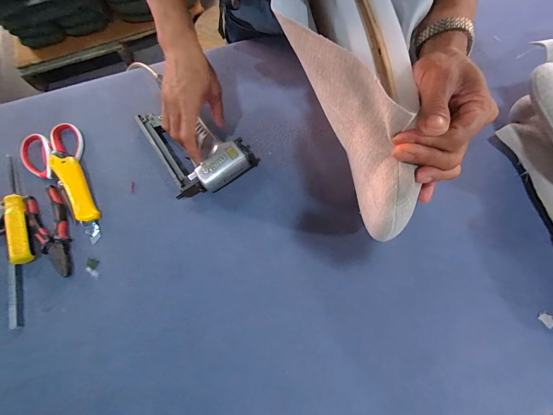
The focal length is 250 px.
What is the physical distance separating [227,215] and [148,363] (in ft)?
0.77

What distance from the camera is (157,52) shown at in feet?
4.81

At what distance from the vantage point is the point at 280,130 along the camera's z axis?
1.488 feet

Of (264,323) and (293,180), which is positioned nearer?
(264,323)

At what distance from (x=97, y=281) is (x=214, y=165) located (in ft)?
0.83

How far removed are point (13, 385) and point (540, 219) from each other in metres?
0.82

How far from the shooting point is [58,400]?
341mm

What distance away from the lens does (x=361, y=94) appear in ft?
0.72

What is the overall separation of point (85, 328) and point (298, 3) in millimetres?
532

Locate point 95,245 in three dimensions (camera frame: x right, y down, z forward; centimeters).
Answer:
(-28.8, 6.1, 39.7)

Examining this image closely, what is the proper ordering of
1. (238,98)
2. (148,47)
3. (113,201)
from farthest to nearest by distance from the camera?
(148,47) > (238,98) > (113,201)

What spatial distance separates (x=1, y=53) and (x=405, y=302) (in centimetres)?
212.5

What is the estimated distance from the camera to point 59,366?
358mm

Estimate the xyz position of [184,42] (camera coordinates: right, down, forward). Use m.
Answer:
(-0.121, -0.217, 0.327)

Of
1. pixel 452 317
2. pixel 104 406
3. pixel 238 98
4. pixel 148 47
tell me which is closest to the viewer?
pixel 104 406

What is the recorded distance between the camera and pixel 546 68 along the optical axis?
321 millimetres

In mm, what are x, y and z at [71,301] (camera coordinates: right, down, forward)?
(-313, 143, 380)

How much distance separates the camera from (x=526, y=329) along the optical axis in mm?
363

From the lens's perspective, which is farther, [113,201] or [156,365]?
[113,201]

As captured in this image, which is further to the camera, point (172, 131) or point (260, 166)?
point (260, 166)

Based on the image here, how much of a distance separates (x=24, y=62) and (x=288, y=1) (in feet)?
5.25

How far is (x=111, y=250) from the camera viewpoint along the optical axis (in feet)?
1.31

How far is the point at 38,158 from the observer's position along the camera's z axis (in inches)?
16.96
